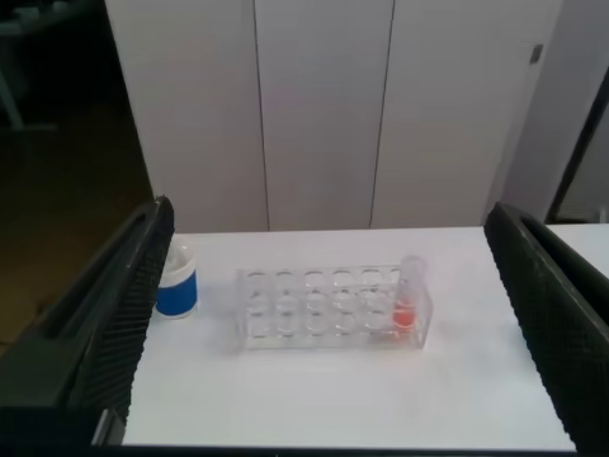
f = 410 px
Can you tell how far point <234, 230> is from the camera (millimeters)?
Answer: That's 1502 mm.
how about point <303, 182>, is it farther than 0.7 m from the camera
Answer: Yes
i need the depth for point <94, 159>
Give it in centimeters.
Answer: The depth is 254 cm.
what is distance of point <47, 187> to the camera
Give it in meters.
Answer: Close to 2.30 m.
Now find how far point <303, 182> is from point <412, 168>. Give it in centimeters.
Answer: Just about 38 cm.
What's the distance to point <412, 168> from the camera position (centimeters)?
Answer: That's 134 cm.
